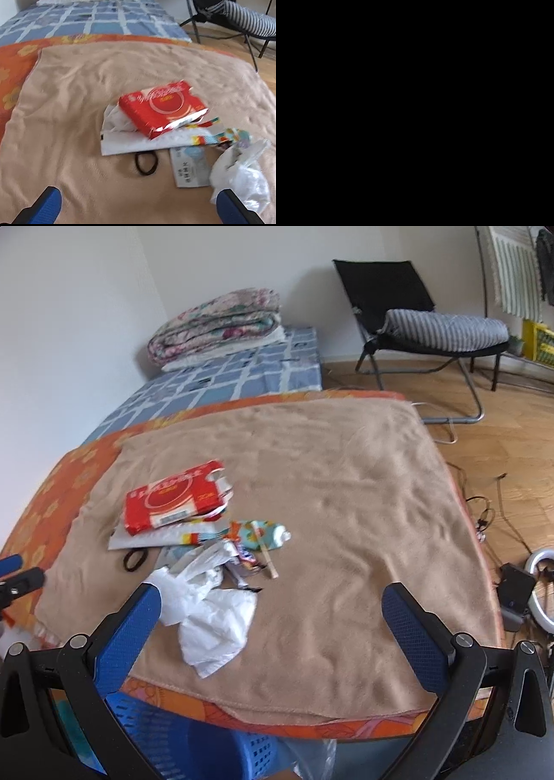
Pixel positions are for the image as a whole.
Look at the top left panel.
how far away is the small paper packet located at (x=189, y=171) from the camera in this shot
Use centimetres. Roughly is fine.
25 cm

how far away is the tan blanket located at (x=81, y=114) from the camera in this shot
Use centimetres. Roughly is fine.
30 cm

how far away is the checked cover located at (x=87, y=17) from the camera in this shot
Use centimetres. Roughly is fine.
79 cm

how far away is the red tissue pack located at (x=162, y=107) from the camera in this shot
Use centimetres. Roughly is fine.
28 cm

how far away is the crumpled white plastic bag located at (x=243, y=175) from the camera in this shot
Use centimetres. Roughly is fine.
19 cm

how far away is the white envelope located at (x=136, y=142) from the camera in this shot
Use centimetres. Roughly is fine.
26 cm

